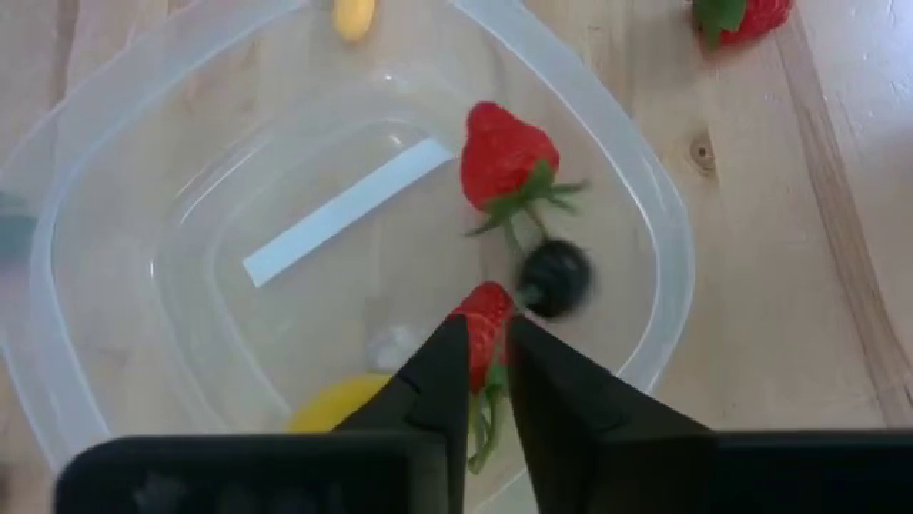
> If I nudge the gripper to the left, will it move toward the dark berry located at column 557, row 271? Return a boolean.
False
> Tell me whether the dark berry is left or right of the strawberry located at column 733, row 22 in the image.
left
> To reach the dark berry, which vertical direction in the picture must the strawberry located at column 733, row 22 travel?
down
